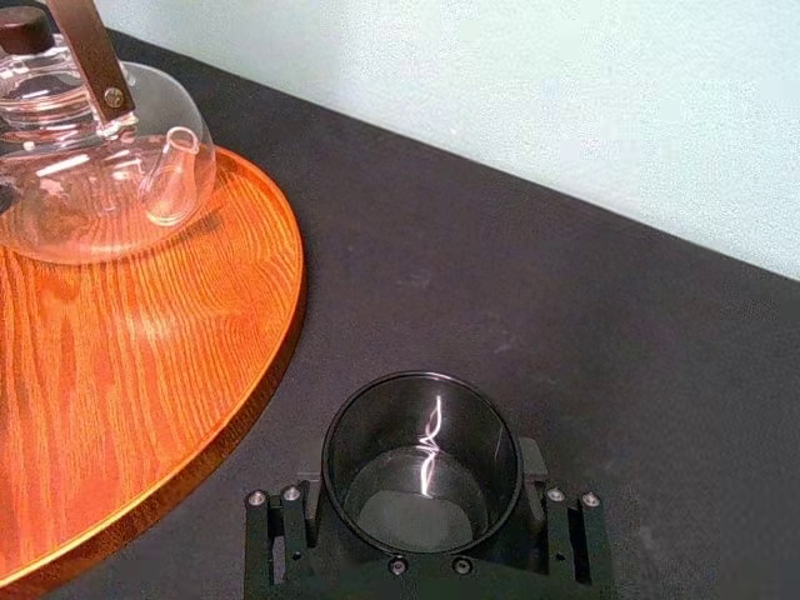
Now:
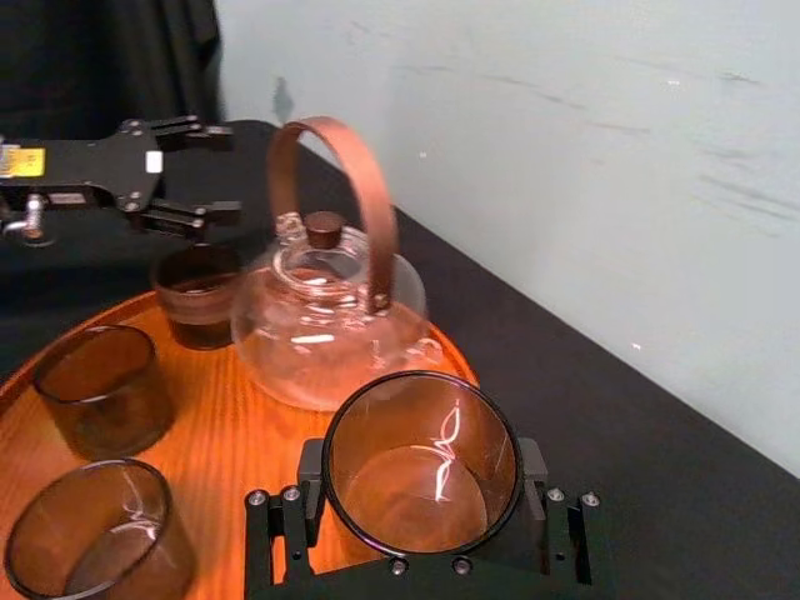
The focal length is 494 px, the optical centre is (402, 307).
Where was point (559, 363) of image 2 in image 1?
[378, 164]
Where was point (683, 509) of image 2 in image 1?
[507, 259]
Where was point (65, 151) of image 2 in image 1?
out of view
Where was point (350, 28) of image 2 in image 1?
out of view
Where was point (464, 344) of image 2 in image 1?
[274, 168]
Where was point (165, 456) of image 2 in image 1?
out of view
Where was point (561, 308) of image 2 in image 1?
[376, 114]
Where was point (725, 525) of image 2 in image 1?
[546, 262]
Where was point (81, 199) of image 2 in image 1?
out of view
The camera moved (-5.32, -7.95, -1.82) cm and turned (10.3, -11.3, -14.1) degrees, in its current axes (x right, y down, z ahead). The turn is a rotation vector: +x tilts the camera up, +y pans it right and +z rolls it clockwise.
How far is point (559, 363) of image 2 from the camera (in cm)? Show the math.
Same point in image 1: (378, 164)
Lens distortion: small
Corrected for the turn = (378, 164) rotated by (-10.3, 11.3, 14.1) degrees = (499, 265)
Disparity in y = 265 - 363 = -98 px
Pixels from centre = 265 - 307 = -42 px
Depth = (focal length · move down - pixels from centre · move ahead) / disparity = (494 · (-7.95) - (-42) · (-1.82)) / (-98) = (-3927.3 - 76.44) / (-98) = -4003.74 / (-98) = 40.9 cm
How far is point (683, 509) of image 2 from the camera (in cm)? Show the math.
Same point in image 1: (507, 259)
Lens distortion: small
Corrected for the turn = (507, 259) rotated by (-10.3, 11.3, 14.1) degrees = (613, 389)
Disparity in y = 389 - 509 = -120 px
Pixels from centre = 389 - 307 = 82 px
Depth = (focal length · move down - pixels from centre · move ahead) / disparity = (494 · (-7.95) - 82 · (-1.82)) / (-120) = (-3927.3 - (-149.24)) / (-120) = -3778.06 / (-120) = 31.5 cm
